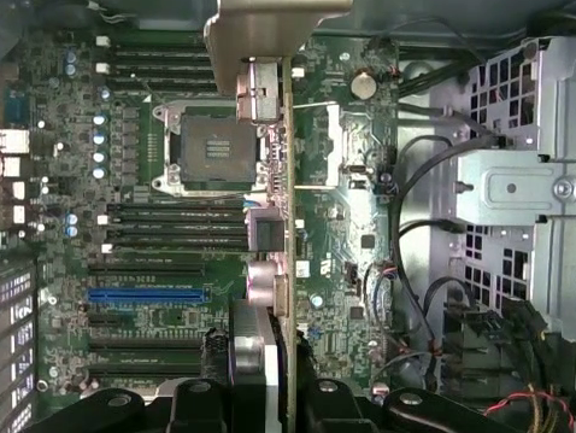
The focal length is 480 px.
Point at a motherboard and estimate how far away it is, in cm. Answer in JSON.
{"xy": [146, 174], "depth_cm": 37.2}
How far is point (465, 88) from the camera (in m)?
0.389
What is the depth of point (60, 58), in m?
0.367
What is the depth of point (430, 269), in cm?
39.5
